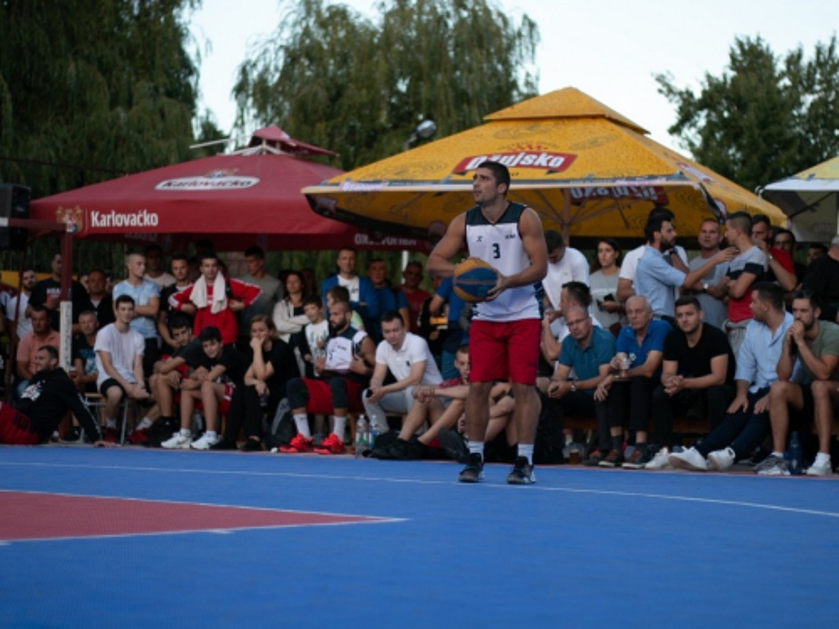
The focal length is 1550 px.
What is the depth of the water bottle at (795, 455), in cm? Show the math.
Edges: (795, 431), (795, 475)
Actual size ≈ 36.4 cm
Apparent size = 475 − 431 = 44 px
Distance from the camera = focal length × actual size / apparent size = 1550 × 36.4 / 44 = 1282.3 cm
